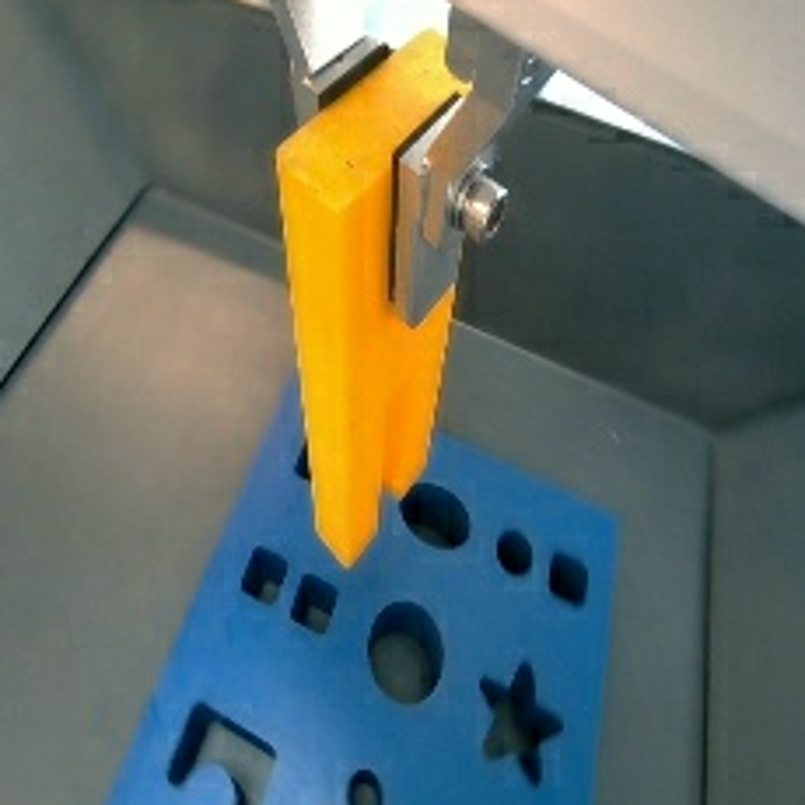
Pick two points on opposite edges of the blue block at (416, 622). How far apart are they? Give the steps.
True size ~ 23.7 cm
Edges: (196, 601), (607, 642)
Size in pixels = sqrt((607 - 196)**2 + (642 - 601)**2) = 413 px
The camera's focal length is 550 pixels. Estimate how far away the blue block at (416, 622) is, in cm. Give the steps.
Depth = focal length * true size / size in pixels = 550 * 23.7 / 413 = 31.6 cm
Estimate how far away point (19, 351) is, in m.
0.44
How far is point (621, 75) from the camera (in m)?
0.07
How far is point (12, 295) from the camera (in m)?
0.44
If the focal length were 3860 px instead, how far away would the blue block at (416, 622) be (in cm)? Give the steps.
Depth = focal length * true size / size in pixels = 3860 * 23.7 / 413 = 221.5 cm
